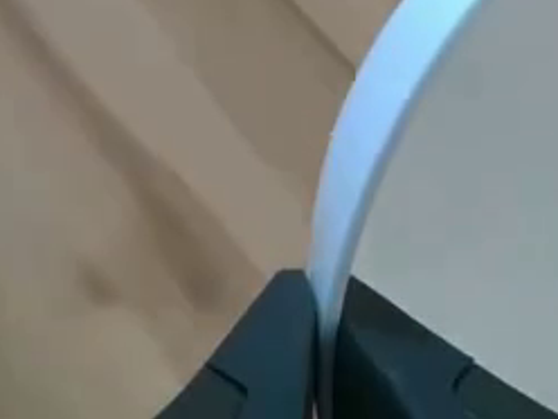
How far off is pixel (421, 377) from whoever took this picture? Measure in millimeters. 74
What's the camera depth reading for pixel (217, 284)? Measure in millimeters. 327
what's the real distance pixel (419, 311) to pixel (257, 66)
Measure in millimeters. 227
